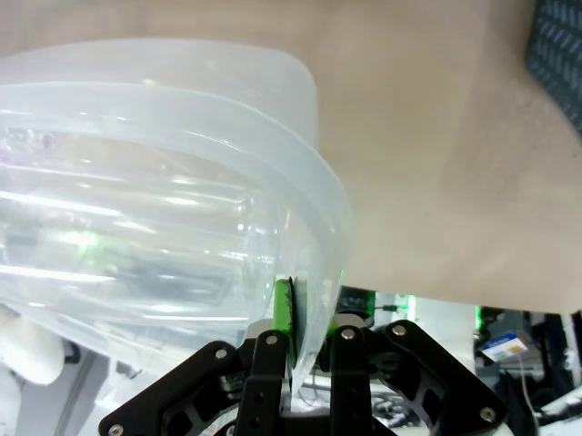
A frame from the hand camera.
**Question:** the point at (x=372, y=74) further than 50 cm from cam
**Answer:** No.

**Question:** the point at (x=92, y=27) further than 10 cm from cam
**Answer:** Yes.

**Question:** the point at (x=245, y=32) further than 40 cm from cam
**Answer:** No.

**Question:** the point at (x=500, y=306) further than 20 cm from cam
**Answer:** Yes.

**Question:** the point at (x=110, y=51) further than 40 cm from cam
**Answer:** No.

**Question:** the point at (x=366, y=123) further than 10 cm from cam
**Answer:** Yes.

